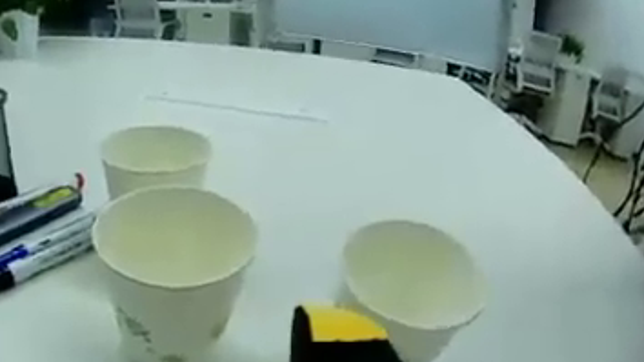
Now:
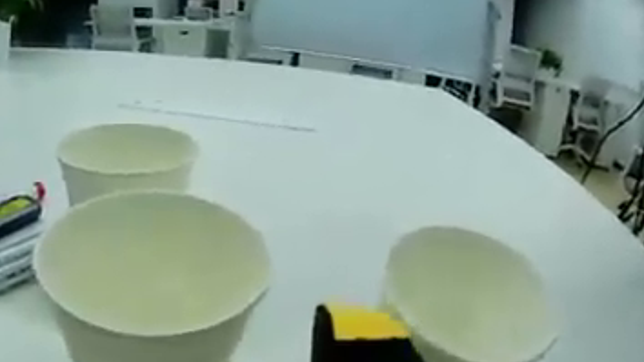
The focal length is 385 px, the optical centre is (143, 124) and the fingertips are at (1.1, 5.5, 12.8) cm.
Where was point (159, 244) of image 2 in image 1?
[179, 227]
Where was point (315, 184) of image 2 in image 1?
[321, 175]
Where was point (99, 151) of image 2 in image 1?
[131, 152]
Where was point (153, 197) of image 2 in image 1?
[175, 191]
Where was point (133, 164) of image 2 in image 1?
[159, 163]
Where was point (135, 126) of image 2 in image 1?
[161, 129]
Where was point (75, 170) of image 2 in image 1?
[112, 167]
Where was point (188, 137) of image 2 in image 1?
[204, 139]
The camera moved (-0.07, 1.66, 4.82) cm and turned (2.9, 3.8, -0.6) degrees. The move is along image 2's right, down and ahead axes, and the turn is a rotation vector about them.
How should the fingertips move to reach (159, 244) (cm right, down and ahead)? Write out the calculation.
Match in image 1: (179, 227)
Lens distortion: small
Without the rotation = (179, 227) rotated by (-2.9, -3.8, 0.6) degrees = (153, 248)
Disparity in x = 153 - 159 = -6 px, too small to triangulate
Depth ~ 14.4 cm
Right of the camera ~ 0.6 cm
Down from the camera ~ 4.7 cm
Offset = (right, down, depth) - fingertips = (0.6, 4.7, 14.4) - (1.1, 5.5, 12.8) = (-0.5, -0.8, 1.6) cm
Would closing now pinch that exact spot? no
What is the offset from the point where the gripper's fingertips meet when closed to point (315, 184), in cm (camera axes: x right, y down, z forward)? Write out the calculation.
Match in image 1: (321, 175)
Lens distortion: too large to triangulate
Depth ~ 33.9 cm
Right of the camera ~ 16.4 cm
Down from the camera ~ 5.7 cm
Offset = (right, down, depth) - fingertips = (16.4, 5.7, 33.9) - (1.1, 5.5, 12.8) = (15.3, 0.2, 21.1) cm
Would closing now pinch that exact spot? no
